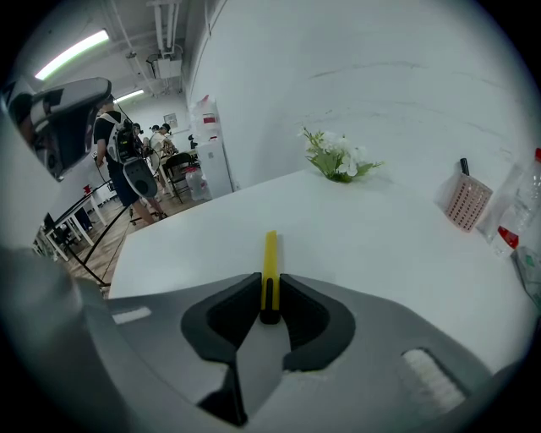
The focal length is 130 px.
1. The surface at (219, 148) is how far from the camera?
125.4 cm
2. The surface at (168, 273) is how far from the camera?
12.2 cm
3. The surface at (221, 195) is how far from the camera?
158.0 cm
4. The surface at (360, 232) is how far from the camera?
15.1 cm
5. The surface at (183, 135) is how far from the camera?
360.5 cm
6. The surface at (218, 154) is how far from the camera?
128.3 cm
